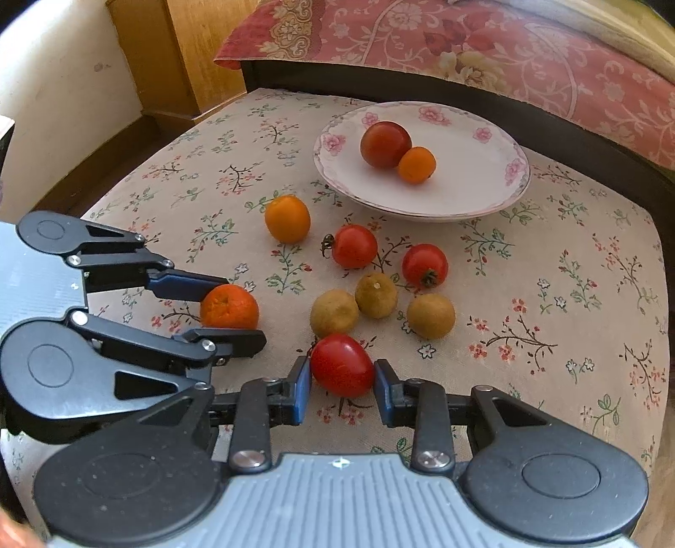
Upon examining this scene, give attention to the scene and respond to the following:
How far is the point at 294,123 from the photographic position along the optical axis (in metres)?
0.334

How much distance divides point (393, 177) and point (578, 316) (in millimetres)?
181

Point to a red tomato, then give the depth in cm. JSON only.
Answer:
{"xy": [341, 366], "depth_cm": 13.5}

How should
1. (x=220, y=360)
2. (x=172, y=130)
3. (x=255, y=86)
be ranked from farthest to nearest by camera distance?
1. (x=172, y=130)
2. (x=255, y=86)
3. (x=220, y=360)

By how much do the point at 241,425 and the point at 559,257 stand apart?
236mm

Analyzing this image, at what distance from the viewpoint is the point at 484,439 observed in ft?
0.224

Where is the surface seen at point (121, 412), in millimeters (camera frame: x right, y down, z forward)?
(-71, 39, 79)

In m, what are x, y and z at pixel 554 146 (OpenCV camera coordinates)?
(0.227, -0.154, 0.248)

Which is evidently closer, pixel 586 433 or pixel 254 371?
pixel 586 433

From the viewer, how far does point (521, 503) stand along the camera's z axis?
0.130 ft

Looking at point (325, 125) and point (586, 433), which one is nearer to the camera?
point (586, 433)

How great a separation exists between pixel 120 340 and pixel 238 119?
359 mm

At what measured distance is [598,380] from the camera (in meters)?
0.141

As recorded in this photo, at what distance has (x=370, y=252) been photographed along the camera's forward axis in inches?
7.67

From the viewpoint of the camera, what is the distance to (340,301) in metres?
0.170

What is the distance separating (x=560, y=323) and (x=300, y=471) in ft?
0.621

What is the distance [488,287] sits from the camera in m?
0.190

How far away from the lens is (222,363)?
152mm

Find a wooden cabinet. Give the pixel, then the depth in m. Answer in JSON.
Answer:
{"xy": [190, 49], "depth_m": 0.552}
